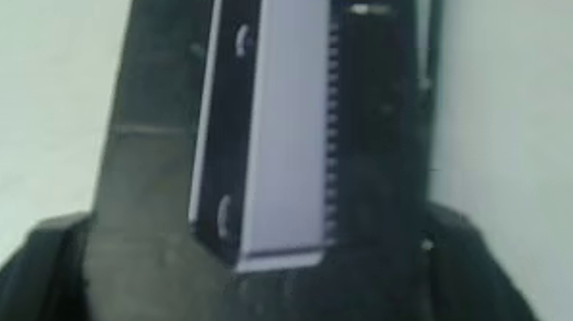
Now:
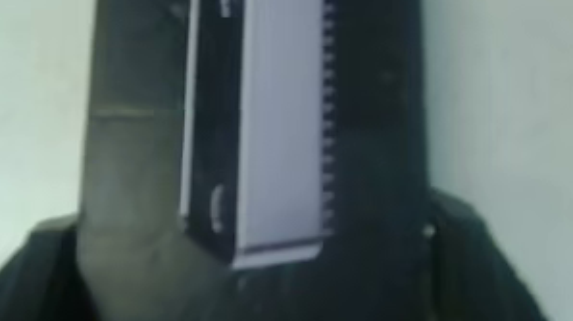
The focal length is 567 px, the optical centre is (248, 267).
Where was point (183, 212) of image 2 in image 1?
moved
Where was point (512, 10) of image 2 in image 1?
[542, 17]
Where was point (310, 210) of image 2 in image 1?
moved
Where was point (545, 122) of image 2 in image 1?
[554, 87]
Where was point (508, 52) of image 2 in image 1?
[535, 41]
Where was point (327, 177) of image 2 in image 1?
moved
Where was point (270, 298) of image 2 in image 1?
moved
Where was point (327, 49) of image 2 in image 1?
moved
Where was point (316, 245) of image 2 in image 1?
moved
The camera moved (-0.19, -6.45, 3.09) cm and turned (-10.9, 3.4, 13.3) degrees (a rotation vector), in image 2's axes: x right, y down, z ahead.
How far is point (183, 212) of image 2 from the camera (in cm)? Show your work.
In image 1: it moved, so can't triangulate
Depth by eye ≈ 9.2 cm
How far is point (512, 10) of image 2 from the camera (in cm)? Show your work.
In image 1: (542, 17)
Lens distortion: small
Corrected for the turn = (542, 17) rotated by (10.9, -3.4, -13.3) degrees = (450, -182)
Shift in y = -182 - 10 = -192 px
Pixels from centre = -182 - 267 = -449 px
Depth = (focal length * move down - pixels from centre * move ahead) / shift = (567 * (-6.45) - (-449) * 3.09) / (-192) = (-3657.15 - (-1387.41)) / (-192) = -2269.74 / (-192) = 11.8 cm
